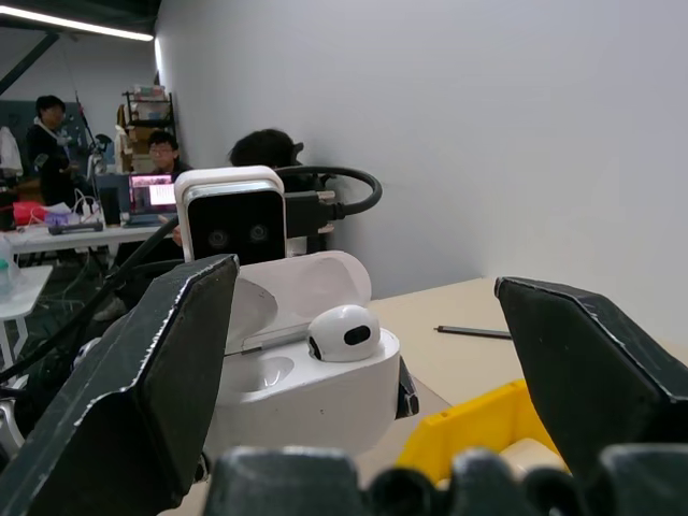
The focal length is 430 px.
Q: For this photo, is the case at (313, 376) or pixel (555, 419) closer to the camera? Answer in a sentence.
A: Of the case at (313, 376) and pixel (555, 419), the shallower in depth is pixel (555, 419).
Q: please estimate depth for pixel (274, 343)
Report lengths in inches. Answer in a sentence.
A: The camera is separated from pixel (274, 343) by 5.9 in.
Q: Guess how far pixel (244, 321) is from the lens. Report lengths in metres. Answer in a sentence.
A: In camera coordinates, pixel (244, 321) has a depth of 0.149 m.
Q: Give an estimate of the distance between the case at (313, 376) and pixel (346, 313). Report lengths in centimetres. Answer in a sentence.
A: The 3D distance between the case at (313, 376) and pixel (346, 313) comes to 2.2 cm.
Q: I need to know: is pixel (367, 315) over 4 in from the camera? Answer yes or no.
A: Yes
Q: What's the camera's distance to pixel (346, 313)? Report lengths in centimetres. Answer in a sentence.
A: From the viewpoint of this photo, pixel (346, 313) is 13.5 cm away.
